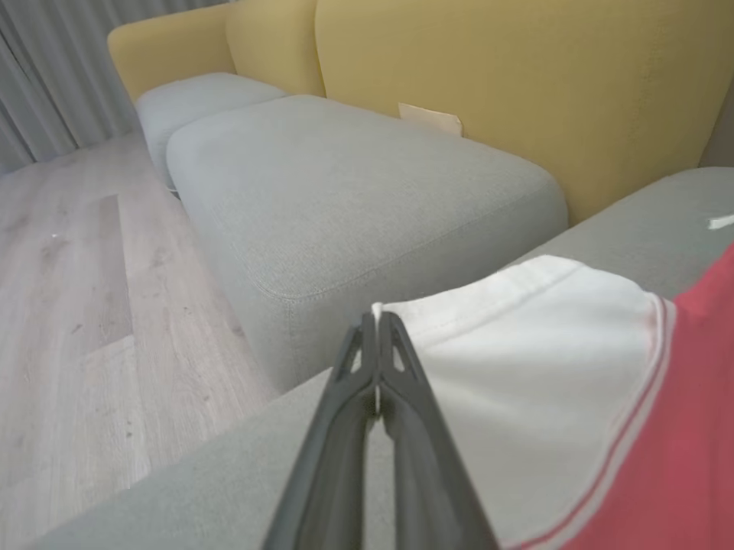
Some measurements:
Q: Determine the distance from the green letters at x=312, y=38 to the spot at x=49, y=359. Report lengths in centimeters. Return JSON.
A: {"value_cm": null}
Q: I'd like the distance from the camera to the spot at x=42, y=40. Report lengths in centimeters. Return JSON.
A: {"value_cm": 250}
